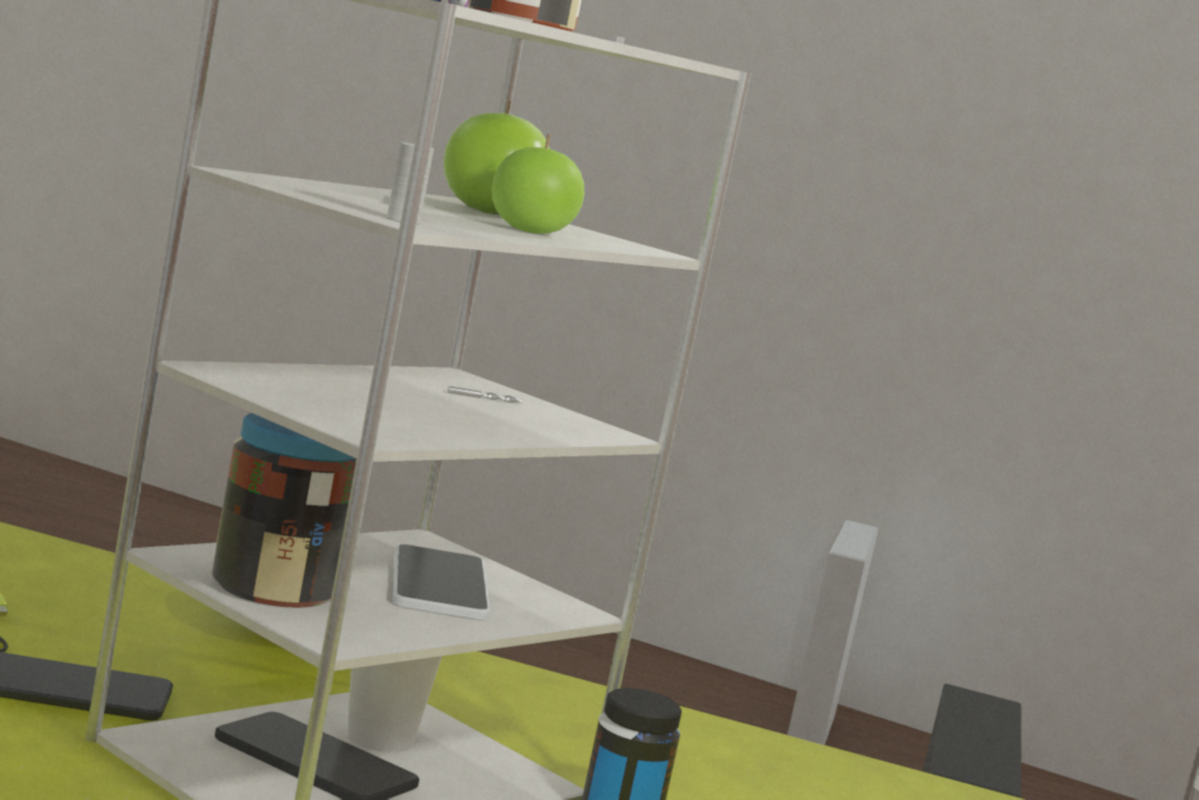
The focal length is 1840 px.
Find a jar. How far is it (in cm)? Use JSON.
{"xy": [633, 747], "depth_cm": 132.6}
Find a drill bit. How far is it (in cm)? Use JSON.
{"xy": [481, 394], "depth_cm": 139.2}
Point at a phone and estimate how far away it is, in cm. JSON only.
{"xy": [335, 760], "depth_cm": 134.8}
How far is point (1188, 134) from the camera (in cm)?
409.1
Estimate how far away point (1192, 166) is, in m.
4.092
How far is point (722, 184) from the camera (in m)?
1.322
